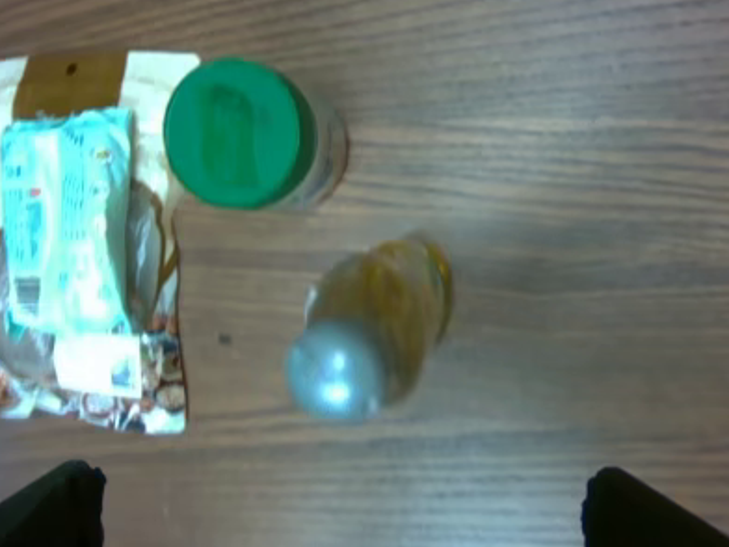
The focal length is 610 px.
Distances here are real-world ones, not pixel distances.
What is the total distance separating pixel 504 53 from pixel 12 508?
11.89 inches

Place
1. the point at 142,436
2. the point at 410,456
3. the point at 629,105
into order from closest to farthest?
1. the point at 629,105
2. the point at 410,456
3. the point at 142,436

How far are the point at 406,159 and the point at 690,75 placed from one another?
14.5cm

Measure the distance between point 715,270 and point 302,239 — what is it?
21.7 cm

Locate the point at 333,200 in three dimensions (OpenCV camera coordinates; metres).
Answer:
(-0.017, -0.042, 0.342)

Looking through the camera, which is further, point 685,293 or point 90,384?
point 90,384

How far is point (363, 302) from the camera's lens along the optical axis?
0.653 ft

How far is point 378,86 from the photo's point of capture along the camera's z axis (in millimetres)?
329

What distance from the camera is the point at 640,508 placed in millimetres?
78

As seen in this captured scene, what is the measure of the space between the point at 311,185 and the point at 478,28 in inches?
4.81

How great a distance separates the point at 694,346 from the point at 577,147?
0.118m

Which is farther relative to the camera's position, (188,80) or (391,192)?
(391,192)

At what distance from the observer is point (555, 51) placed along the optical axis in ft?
1.008

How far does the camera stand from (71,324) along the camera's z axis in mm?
331

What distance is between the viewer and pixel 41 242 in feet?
1.082

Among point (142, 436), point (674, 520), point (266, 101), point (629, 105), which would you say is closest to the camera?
point (674, 520)

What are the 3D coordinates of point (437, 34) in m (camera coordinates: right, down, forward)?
(0.039, -0.126, 0.319)

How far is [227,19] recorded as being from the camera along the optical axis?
34.4 cm

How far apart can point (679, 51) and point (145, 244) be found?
0.987 ft

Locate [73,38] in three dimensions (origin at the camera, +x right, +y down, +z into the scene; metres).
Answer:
(-0.179, -0.145, 0.366)

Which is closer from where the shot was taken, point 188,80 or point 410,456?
point 188,80

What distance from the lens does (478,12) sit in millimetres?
313

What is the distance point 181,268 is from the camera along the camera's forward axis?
14.49 inches
